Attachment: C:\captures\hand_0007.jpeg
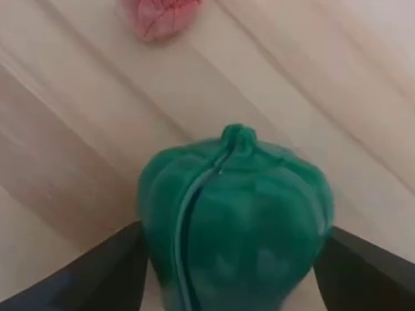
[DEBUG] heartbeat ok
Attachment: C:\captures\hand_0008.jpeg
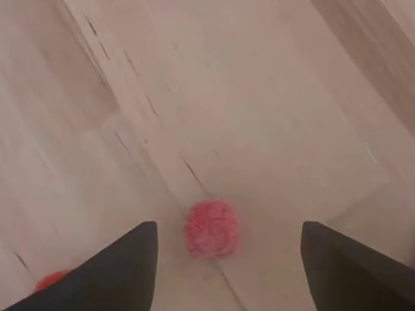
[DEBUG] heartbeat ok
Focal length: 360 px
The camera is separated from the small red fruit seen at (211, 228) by 175 mm.
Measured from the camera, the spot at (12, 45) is 196 mm away.
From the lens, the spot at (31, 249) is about 184 mm away.
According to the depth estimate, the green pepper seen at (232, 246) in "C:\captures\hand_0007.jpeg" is 81 mm from the camera.
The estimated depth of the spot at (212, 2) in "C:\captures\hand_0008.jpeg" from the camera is 189 mm.
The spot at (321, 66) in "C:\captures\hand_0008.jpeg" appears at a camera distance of 181 mm.
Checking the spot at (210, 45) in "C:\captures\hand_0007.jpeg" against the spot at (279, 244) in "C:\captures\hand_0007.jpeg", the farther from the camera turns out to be the spot at (210, 45) in "C:\captures\hand_0007.jpeg".
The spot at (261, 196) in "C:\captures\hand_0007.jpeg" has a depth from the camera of 83 mm.
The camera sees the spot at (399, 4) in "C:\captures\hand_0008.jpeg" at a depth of 181 mm.
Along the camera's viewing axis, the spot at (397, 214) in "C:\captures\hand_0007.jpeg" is 127 mm out.
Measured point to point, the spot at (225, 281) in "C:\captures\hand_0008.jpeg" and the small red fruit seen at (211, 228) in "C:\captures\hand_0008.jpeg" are 27 mm apart.
